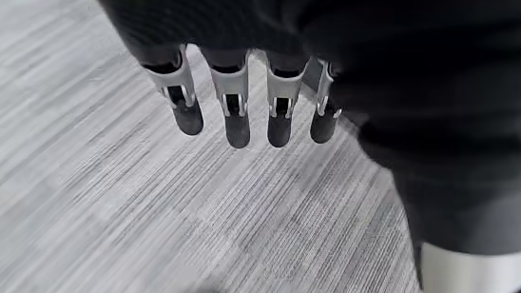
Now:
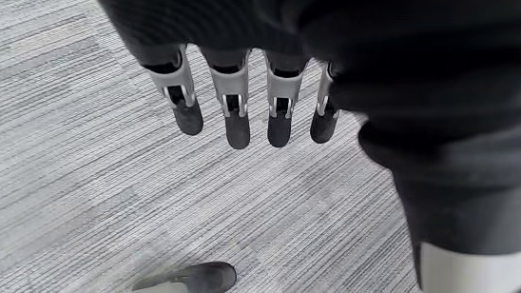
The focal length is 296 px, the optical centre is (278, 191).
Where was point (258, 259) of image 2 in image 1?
[198, 217]
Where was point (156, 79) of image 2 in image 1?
on the gripper
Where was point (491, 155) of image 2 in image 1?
on the gripper
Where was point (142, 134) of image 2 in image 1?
[43, 128]
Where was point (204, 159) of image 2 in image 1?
[116, 136]
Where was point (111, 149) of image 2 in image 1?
[14, 149]
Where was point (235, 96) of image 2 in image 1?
on the gripper
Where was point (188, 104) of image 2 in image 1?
on the gripper
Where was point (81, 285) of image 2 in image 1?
[16, 286]
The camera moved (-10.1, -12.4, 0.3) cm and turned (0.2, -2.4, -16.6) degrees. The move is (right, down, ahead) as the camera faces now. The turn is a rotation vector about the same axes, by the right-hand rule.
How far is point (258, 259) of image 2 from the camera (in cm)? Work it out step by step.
In image 1: (198, 217)
Lens distortion: small
With the camera's turn undone = (198, 217) rotated by (-0.2, 2.4, 16.6) degrees = (207, 196)
Disparity in y = 196 − 259 = -63 px
Pixels from centre = 196 − 191 = 5 px
Depth = (focal length × move down − pixels from centre × move ahead) ÷ disparity = (296 × (-12.4) − 5 × 0.3) ÷ (-63) = (-3670.4 − 1.5) ÷ (-63) = -3671.9 ÷ (-63) = 58.3 cm
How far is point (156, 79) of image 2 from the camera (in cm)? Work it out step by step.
In image 1: it moves with the camera, so can't triangulate
Estimated depth ≈ 12.3 cm
